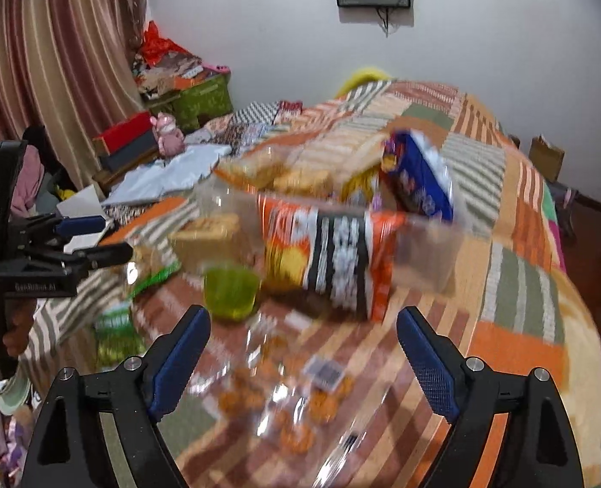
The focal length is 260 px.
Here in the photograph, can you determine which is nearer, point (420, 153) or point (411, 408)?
point (411, 408)

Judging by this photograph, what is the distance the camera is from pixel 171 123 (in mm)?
949

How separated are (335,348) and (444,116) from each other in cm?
54.7

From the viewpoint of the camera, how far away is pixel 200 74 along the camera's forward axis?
1467 millimetres

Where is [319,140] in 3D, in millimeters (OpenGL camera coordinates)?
(33, 177, -426)

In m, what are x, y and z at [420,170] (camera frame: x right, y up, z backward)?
(0.095, 0.058, -0.187)

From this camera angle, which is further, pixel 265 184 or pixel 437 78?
pixel 437 78

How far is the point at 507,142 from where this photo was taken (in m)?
0.441

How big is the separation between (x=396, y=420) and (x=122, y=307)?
27.6cm

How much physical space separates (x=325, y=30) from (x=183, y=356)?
1.674m

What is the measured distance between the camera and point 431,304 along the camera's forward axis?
204 mm

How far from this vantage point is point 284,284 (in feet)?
0.652

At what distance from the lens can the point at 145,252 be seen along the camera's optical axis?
0.269 metres

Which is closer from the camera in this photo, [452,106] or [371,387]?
[371,387]

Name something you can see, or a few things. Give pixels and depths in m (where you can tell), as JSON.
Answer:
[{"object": "orange-and-black bag", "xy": [331, 257], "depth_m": 0.181}, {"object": "curtain", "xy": [45, 65]}]

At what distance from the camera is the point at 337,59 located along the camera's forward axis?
1.263 meters

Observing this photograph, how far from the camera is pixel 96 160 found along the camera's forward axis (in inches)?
48.97

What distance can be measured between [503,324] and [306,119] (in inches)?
24.64
